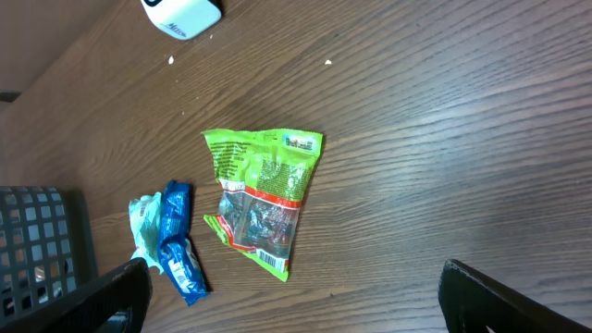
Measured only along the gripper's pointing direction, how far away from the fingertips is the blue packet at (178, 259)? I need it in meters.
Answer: 0.273 m
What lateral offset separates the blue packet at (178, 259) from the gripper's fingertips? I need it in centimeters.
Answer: 17.3 cm to the left
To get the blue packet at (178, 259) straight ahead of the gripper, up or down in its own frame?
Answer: down
